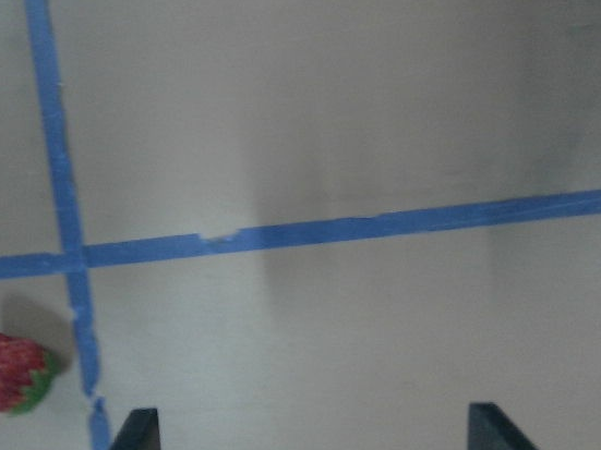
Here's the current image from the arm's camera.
[request] Is the small red strawberry on the left or right of the gripper as seen in the photo?
[reply] Left
[request] Estimate the camera's range to the small red strawberry. No need to be exact.
[reply] Roughly 0.20 m
